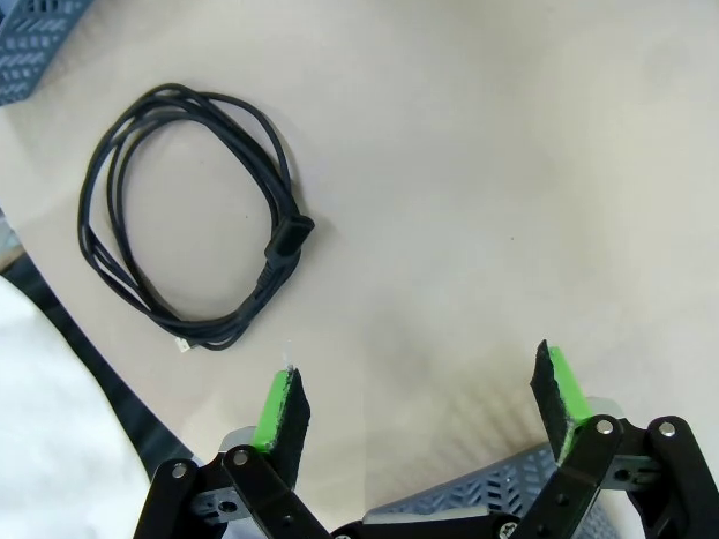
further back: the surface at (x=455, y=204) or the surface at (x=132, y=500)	surface at (x=132, y=500)
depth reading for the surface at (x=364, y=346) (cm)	28.0
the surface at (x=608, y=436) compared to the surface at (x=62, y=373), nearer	surface at (x=608, y=436)
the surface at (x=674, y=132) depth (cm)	19.4
